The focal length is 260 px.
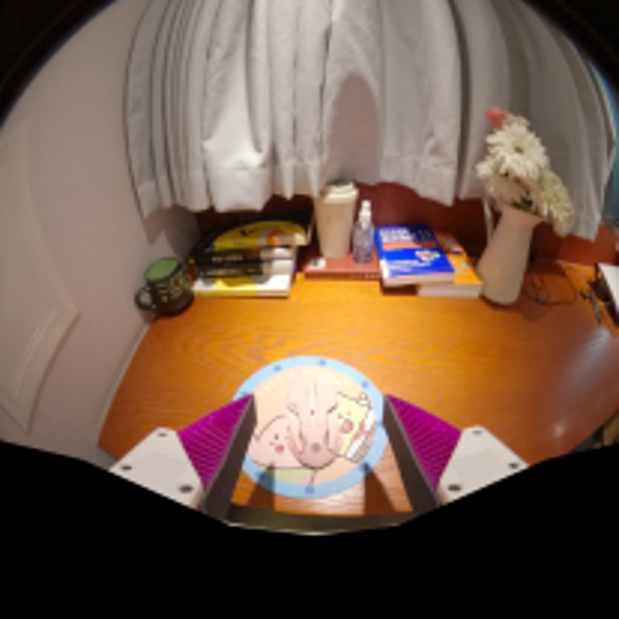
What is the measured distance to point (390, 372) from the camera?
1.236ft

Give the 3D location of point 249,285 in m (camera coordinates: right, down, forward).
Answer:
(-0.120, -0.047, 0.516)

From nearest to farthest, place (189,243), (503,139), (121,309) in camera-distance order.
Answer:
(503,139) → (121,309) → (189,243)

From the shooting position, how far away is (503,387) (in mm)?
323

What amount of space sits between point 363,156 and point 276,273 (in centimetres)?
29.3

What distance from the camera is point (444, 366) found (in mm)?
372

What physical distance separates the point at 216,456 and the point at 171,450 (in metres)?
0.020

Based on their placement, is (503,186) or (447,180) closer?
(503,186)

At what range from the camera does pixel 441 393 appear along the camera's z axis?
0.340 m

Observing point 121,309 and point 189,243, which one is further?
point 189,243

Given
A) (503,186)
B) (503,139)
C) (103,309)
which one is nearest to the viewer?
(503,139)

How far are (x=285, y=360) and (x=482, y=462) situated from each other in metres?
0.354

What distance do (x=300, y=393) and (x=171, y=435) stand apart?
9.90 inches

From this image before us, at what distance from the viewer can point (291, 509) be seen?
9.53 inches

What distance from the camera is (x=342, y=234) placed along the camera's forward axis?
1.699 ft

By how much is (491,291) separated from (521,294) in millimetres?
130

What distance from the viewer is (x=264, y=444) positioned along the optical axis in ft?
1.007

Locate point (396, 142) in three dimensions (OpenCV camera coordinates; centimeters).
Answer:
(18.5, -35.7, 45.4)

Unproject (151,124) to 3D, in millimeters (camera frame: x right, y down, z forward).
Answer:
(-312, -353, 332)

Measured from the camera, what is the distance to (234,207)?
38.4cm

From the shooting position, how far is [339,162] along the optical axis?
42.8 centimetres

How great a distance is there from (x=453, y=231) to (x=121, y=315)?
31.26 inches

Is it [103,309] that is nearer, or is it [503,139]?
[503,139]
